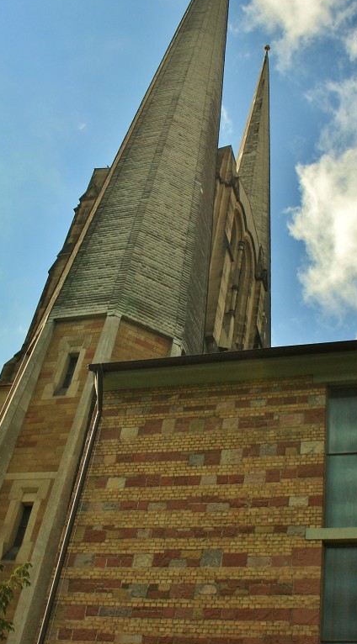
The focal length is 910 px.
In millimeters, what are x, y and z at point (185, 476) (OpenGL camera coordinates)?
(103, -2223, -13128)

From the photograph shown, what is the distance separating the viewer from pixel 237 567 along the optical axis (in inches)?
466

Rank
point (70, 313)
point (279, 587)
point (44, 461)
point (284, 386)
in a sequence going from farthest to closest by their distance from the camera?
point (70, 313)
point (44, 461)
point (284, 386)
point (279, 587)

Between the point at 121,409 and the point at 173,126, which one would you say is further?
the point at 173,126

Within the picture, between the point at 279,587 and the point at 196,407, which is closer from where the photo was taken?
the point at 279,587

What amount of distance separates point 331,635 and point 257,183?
38406 millimetres

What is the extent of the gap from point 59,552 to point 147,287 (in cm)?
902

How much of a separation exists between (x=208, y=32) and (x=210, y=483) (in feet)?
92.0

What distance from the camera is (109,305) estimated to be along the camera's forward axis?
19834 millimetres

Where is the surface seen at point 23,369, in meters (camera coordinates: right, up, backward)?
(-3.21, -0.99, -18.99)

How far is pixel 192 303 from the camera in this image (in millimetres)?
22500

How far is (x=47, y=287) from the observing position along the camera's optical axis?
23.6m

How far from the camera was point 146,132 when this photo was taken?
1125 inches

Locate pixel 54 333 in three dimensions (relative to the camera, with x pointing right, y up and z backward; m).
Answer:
(-2.69, -0.25, -19.74)

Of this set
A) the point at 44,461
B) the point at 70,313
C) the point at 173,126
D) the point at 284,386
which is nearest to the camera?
the point at 284,386

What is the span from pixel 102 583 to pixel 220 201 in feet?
73.3

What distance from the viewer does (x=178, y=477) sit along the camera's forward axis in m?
13.2

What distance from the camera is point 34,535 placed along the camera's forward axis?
50.9 feet

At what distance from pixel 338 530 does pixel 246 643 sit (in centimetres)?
183

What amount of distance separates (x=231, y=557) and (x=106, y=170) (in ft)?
59.5

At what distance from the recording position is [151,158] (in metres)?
26.6

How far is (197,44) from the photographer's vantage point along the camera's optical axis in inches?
1396

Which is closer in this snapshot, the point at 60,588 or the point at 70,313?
the point at 60,588
